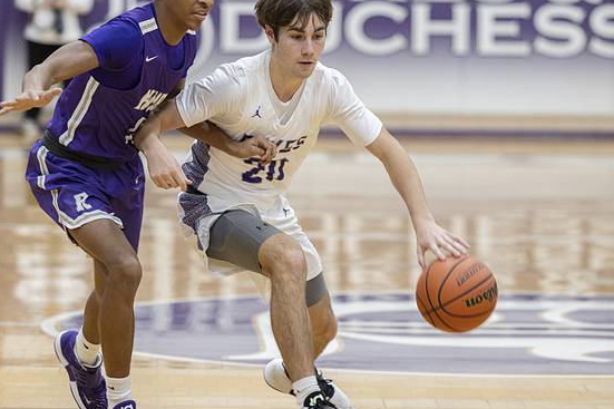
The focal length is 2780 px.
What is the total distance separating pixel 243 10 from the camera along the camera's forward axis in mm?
33385

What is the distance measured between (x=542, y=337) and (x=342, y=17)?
20.6 metres

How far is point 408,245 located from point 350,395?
315 inches

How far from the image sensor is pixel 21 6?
3251 cm

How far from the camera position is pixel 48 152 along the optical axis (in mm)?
10029

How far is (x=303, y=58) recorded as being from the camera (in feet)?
31.5

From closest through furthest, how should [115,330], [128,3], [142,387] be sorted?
[115,330]
[142,387]
[128,3]

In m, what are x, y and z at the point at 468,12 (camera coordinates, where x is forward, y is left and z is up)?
(33.71, -1.96, 2.33)

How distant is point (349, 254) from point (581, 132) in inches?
642

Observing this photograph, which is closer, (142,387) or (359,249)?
(142,387)

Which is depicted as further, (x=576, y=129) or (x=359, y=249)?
(x=576, y=129)

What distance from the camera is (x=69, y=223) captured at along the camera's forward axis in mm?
9563

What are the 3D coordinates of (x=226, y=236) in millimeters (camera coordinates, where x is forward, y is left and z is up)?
(9943, 287, -116)

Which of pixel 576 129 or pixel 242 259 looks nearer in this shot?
pixel 242 259

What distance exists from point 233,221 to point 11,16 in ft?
78.4

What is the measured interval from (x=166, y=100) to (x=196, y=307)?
185 inches

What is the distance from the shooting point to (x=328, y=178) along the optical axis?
2649 centimetres

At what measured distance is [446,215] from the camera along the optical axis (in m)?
21.7

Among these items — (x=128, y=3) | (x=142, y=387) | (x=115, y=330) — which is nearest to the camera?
(x=115, y=330)

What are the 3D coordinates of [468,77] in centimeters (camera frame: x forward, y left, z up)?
(3390, -197, 155)

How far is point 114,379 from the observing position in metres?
9.43

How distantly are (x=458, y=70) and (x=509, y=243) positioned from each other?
48.7 feet

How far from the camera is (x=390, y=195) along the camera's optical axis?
2434cm
